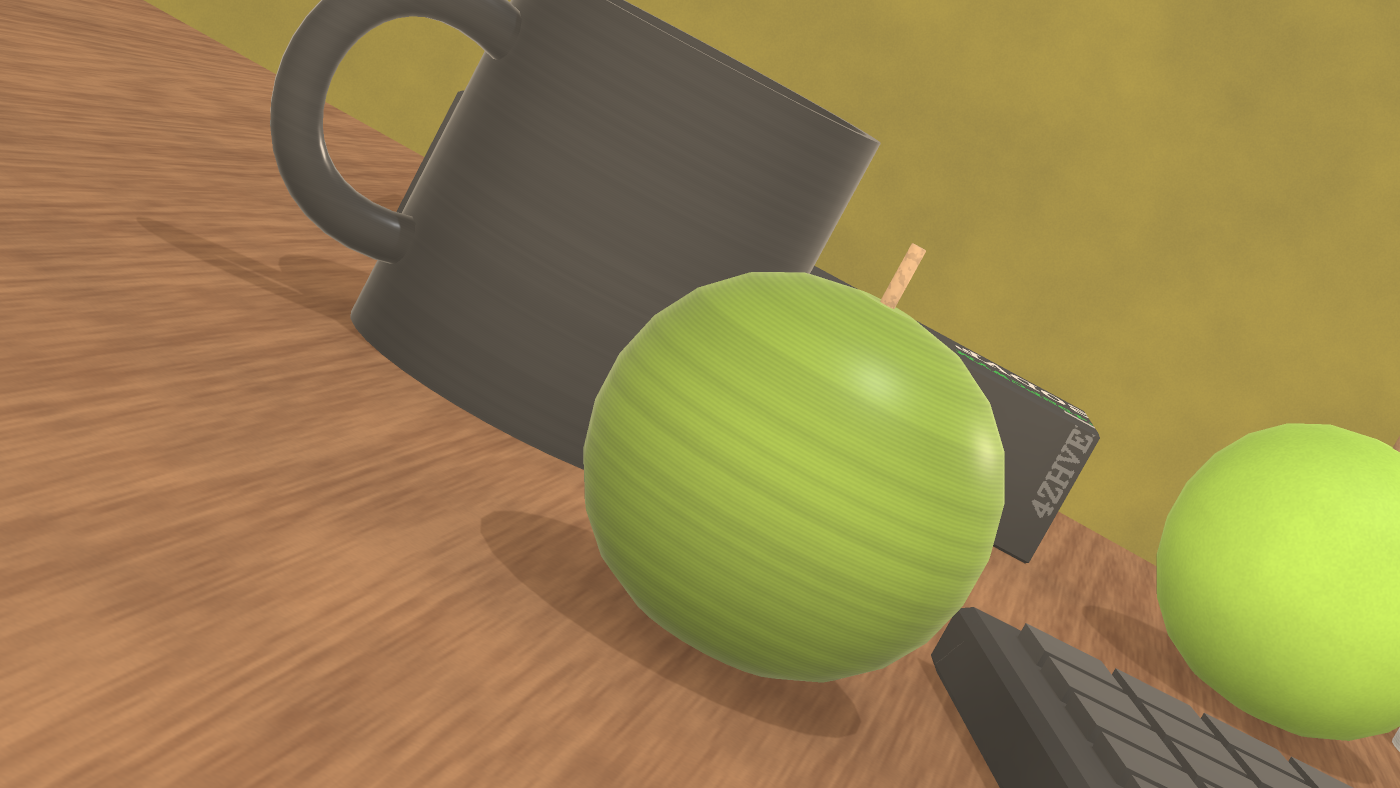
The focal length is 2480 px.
Would the surface at (x=1085, y=417) be farther from the viewpoint than the mug at pixel (x=563, y=197)?
A: No
B: Yes
B
Quick check: how far is the surface at (x=914, y=371) from the mug at pixel (x=563, y=197)?
A: 26 mm
B: 12 mm
C: 112 mm
D: 54 mm
C
I'm trying to figure out if the surface at (x=1058, y=423) or the surface at (x=102, y=365) is closer to the camera. Which?
A: the surface at (x=102, y=365)
B: the surface at (x=1058, y=423)
A
How distant is the surface at (x=654, y=8) from the surface at (x=1058, y=423)?
A: 222 mm
B: 460 mm
B
